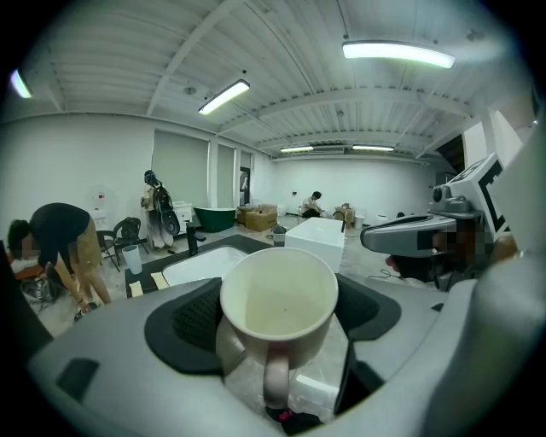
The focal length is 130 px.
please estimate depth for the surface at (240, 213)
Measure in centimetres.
380.2 centimetres
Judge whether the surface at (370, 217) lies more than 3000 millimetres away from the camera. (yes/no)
yes
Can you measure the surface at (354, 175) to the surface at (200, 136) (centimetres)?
491.0 centimetres
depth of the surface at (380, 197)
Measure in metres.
3.637 metres
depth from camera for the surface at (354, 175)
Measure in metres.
3.985 metres
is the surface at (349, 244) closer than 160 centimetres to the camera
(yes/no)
no
